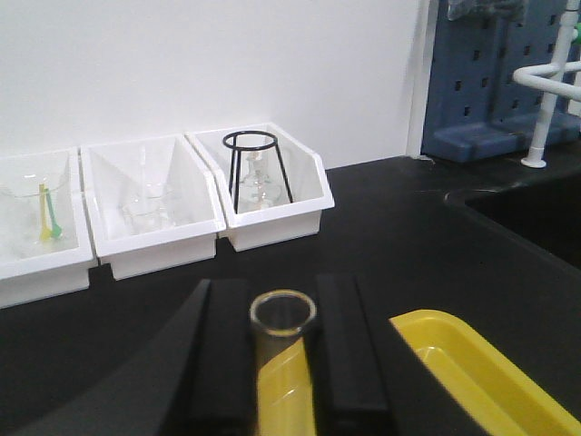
How far into the scene is the yellow tray at (472,368), counting from the camera?
A) 0.26m B) 0.16m C) 0.43m
C) 0.43m
Calculate the distance from the surface at (259,245) to the yellow tray at (472,368).
A) 0.67m B) 0.32m
B) 0.32m
Say which is nearer to the lens: the surface at (510,321) or the surface at (54,183).
A) the surface at (510,321) B) the surface at (54,183)
A) the surface at (510,321)
Determine whether the surface at (467,262) is positioned farther from the camera than the surface at (256,418).
A) Yes B) No
A) Yes
